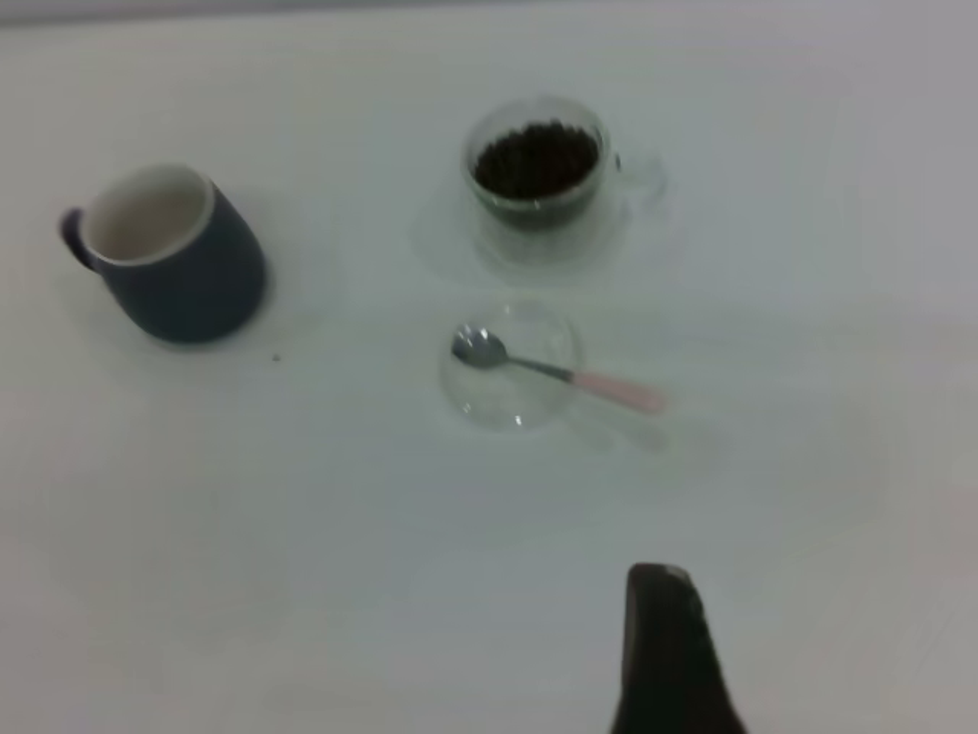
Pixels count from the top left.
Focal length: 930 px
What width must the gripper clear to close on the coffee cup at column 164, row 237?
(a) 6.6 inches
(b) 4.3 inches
(b) 4.3 inches
